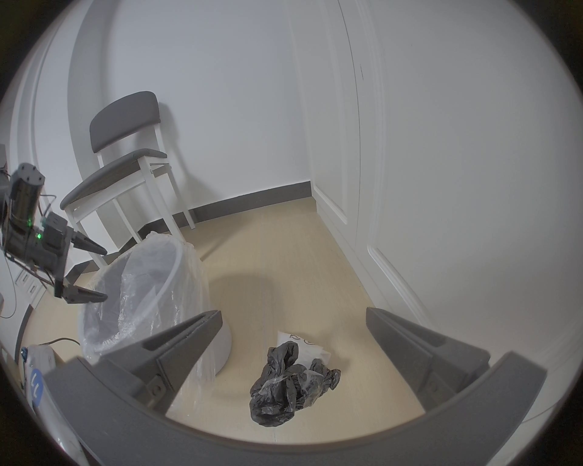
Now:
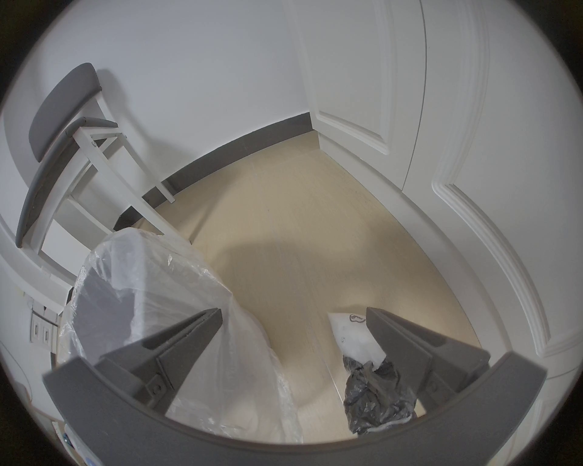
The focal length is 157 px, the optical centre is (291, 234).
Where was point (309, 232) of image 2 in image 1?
[286, 274]
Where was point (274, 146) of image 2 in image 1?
[283, 203]
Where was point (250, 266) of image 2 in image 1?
[237, 290]
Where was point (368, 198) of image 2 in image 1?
[339, 256]
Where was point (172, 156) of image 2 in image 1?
[202, 193]
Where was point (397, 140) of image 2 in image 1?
[350, 214]
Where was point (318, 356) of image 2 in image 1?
[264, 363]
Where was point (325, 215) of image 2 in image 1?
[301, 264]
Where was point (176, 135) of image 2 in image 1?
[210, 178]
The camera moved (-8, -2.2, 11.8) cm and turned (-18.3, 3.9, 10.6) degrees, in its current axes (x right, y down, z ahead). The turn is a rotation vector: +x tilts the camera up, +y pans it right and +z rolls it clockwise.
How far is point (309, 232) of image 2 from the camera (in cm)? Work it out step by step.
Match in image 1: (286, 274)
Lens distortion: small
Corrected for the turn = (286, 274) rotated by (18.3, -3.9, -10.6) degrees = (278, 225)
Shift in x = 278 - 309 = -31 px
Pixels from centre = 278 - 291 = -13 px
Depth = (focal length * move right - pixels from centre * move ahead) / shift = (157 * (-8) - (-13) * 11.8) / (-31) = (-1256 - (-153.4)) / (-31) = -1102.6 / (-31) = 35.6 cm
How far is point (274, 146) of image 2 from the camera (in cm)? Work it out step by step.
Match in image 1: (283, 203)
Lens distortion: too large to triangulate
Estimated depth: about 67.5 cm
